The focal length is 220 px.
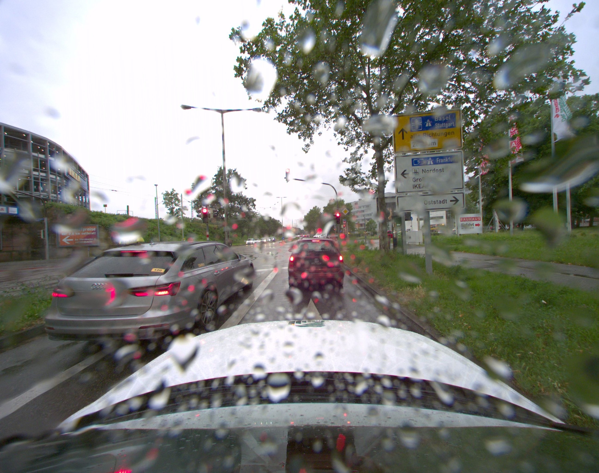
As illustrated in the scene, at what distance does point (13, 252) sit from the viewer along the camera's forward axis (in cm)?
2632

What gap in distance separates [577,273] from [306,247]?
8.00 m

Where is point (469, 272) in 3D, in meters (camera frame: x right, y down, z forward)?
(4.57, 1.02, 6.20)

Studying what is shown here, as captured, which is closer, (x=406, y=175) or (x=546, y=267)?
(x=406, y=175)

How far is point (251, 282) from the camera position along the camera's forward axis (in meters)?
6.81

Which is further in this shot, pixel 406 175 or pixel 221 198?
pixel 221 198

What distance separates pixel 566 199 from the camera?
31.2 m

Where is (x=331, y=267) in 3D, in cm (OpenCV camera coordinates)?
(75, 89, 617)

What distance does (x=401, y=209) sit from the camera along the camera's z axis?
22.3 feet

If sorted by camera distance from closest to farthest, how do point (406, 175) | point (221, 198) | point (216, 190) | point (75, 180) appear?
1. point (406, 175)
2. point (221, 198)
3. point (216, 190)
4. point (75, 180)

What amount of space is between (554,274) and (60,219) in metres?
44.4

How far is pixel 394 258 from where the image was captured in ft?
32.9

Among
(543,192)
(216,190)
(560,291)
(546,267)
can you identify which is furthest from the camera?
(216,190)

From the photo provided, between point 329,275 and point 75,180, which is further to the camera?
point 75,180

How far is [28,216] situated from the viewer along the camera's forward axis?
27.1 meters

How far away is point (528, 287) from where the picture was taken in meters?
4.11

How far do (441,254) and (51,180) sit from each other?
287 feet

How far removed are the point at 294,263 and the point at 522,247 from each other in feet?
42.0

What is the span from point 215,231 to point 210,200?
1392cm

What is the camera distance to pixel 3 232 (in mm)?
25924

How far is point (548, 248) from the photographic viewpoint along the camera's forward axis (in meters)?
11.2

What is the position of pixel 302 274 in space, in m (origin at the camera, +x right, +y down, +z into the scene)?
(-0.03, 1.06, 6.12)

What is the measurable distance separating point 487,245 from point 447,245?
408 centimetres
